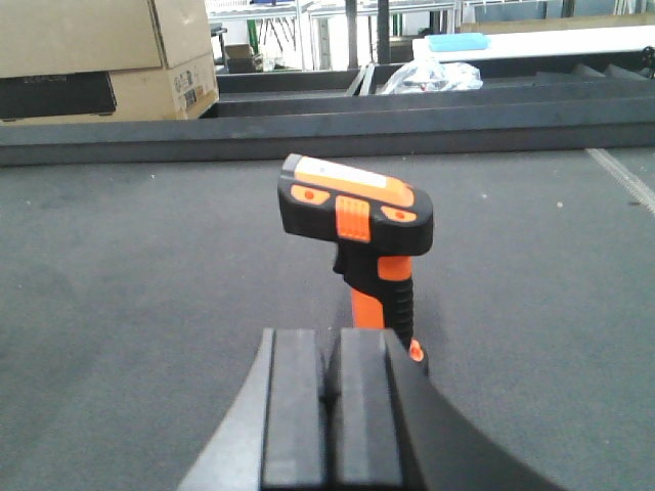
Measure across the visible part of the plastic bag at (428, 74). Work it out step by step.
True size ≈ 27.1 cm
Opposite edges: (391, 77), (478, 72)
Apparent size = √((478 - 391)² + (77 - 72)²) = 87 px
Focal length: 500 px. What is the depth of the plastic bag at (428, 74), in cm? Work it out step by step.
Depth = focal length · true size / apparent size = 500 · 27.1 / 87 = 155.7 cm
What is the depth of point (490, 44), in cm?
215.5
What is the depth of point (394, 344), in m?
0.11
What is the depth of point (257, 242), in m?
0.65
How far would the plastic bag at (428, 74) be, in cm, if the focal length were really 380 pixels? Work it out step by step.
Depth = focal length · true size / apparent size = 380 · 27.1 / 87 = 118.4 cm
